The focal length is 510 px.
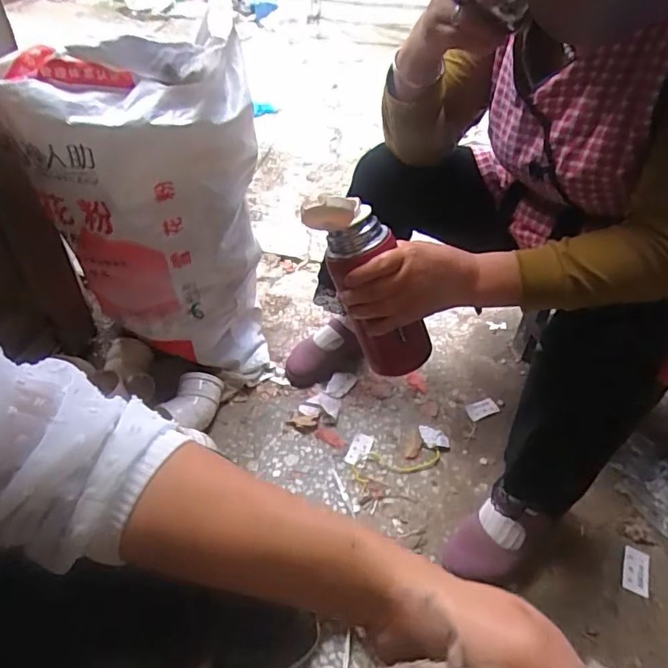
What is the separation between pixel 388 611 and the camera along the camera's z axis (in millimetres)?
254

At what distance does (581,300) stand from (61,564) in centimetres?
49.0

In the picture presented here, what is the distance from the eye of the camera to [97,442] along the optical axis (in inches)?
11.16

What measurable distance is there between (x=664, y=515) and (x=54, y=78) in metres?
1.11

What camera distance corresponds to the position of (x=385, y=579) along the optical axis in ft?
0.83

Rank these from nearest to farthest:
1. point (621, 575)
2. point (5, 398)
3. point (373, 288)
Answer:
point (5, 398) → point (373, 288) → point (621, 575)

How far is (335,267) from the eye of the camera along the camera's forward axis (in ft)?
1.72

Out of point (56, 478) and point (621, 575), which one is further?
point (621, 575)

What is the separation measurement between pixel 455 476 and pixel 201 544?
0.67m

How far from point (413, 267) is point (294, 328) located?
0.65 meters

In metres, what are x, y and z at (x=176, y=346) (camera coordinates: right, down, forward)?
(-0.277, 0.022, 0.898)

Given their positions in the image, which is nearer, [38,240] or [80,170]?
[80,170]

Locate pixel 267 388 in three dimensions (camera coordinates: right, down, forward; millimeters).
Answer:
(-130, 106, 998)

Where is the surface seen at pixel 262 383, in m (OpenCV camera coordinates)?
(-0.140, 0.097, 1.002)

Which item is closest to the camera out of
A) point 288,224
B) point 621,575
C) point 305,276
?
point 621,575

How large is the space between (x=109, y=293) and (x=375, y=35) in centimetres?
222.8

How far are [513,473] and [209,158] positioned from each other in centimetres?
60.1

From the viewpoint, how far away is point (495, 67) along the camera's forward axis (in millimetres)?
555

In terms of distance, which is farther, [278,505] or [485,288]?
[485,288]

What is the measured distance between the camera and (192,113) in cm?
66.4

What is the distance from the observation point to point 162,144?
0.67 m

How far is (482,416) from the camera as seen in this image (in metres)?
0.98

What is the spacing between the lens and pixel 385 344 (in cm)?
55.9
